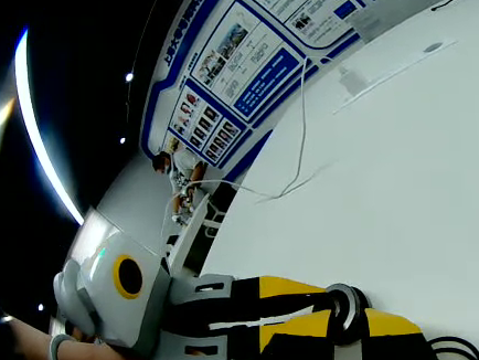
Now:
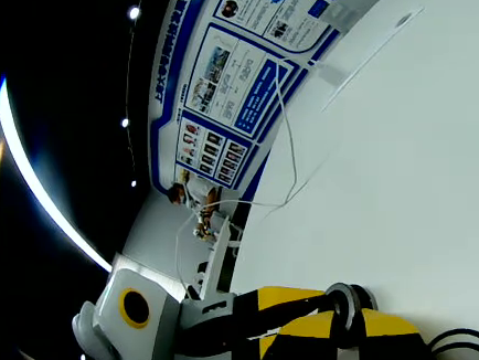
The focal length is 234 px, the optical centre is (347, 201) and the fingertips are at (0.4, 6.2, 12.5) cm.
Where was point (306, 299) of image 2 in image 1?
[307, 294]
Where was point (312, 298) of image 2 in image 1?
[313, 294]
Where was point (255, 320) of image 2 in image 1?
[254, 306]
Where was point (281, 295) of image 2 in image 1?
[285, 286]
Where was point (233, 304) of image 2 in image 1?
[231, 287]
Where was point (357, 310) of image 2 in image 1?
[359, 310]
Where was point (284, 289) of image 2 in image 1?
[287, 281]
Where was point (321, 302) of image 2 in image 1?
[320, 299]
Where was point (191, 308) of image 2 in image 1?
[183, 284]
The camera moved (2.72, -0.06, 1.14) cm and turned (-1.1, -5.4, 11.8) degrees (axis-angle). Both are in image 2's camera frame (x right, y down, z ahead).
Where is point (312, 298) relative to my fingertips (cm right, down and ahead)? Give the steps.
Same point in image 1: (313, 294)
Lens distortion: small
Without the rotation = (313, 294) rotated by (1.1, 5.4, -11.8) degrees = (354, 291)
Disparity in x = 354 - 312 = 42 px
Pixels from centre = 354 - 347 = 7 px
Depth = (focal length · move right - pixels from centre · move ahead) / disparity = (234 · 2.72 - 7 · 1.14) / 42 = (636.48 - 7.98) / 42 = 628.5 / 42 = 15.0 cm
Right of the camera ≈ -2.4 cm
Down from the camera ≈ 6.7 cm
From the fingertips = (right, down, depth) - fingertips = (-2.4, 6.7, 15.0) - (0.4, 6.2, 12.5) = (-2.8, 0.5, 2.5) cm
Would closing now pinch that exact spot? no
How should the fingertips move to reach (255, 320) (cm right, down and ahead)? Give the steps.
Same point in image 1: (254, 306)
Lens distortion: too large to triangulate
Depth ≈ 13.9 cm
Right of the camera ≈ -6.4 cm
Down from the camera ≈ 8.4 cm
From the fingertips = (right, down, depth) - fingertips = (-6.4, 8.4, 13.9) - (0.4, 6.2, 12.5) = (-6.8, 2.2, 1.4) cm
Would closing now pinch that exact spot? no
